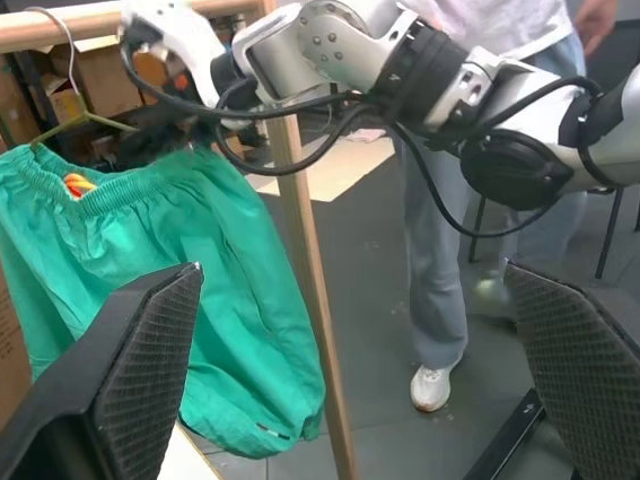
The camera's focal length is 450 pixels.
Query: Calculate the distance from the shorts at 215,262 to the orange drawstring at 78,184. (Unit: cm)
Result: 13.4
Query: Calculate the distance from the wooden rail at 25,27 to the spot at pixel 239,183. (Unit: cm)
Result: 20.1
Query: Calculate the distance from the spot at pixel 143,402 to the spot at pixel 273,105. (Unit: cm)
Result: 29.5
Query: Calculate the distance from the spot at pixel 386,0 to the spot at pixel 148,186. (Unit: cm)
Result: 23.9
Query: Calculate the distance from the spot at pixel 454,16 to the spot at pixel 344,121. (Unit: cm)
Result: 61.7
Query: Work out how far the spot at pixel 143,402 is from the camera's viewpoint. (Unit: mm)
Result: 72
